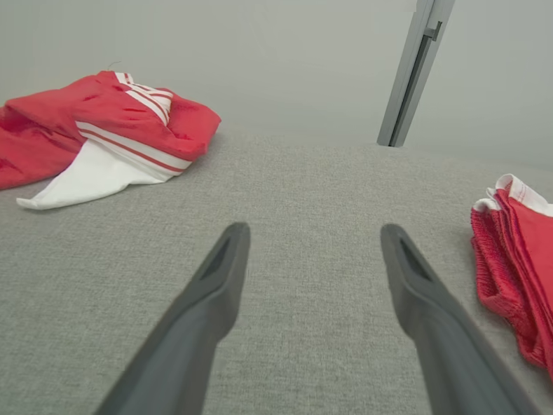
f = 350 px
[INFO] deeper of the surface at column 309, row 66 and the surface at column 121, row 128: surface at column 309, row 66
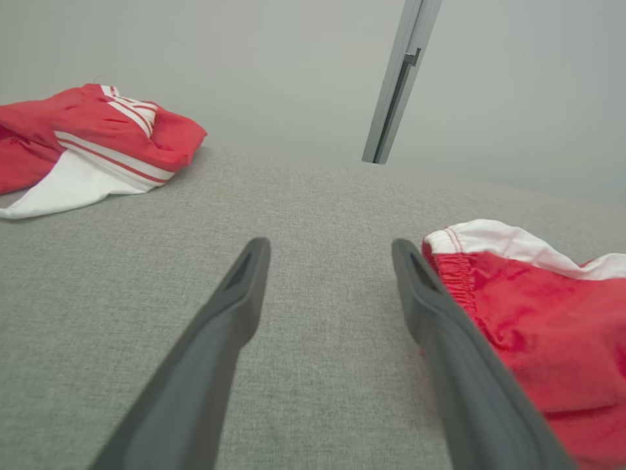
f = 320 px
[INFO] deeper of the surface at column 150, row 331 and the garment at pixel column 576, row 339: surface at column 150, row 331
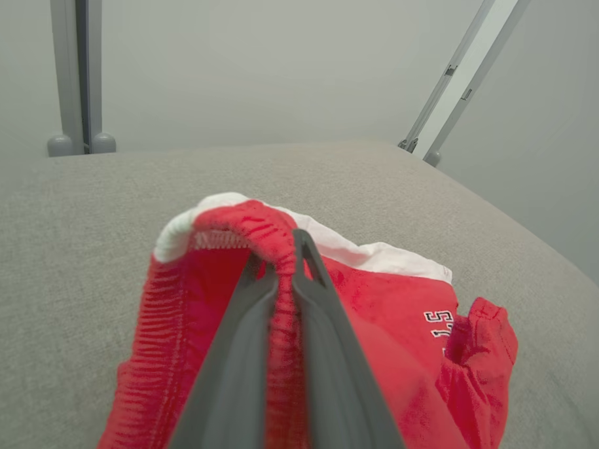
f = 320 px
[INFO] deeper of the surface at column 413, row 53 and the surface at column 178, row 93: surface at column 413, row 53
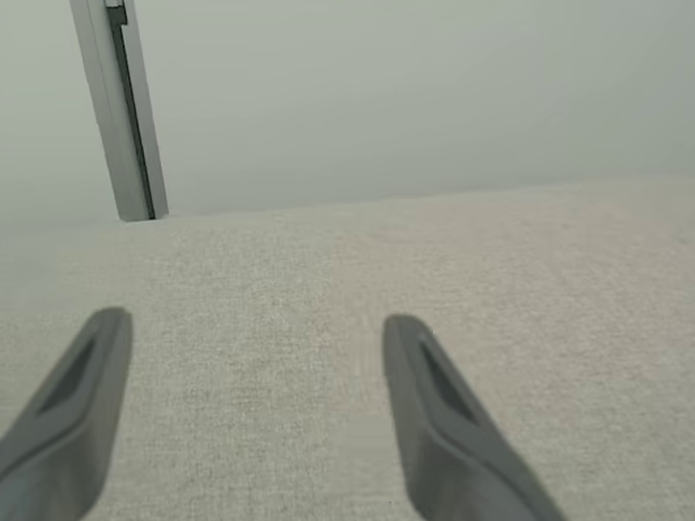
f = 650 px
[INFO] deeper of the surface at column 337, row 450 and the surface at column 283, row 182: surface at column 283, row 182
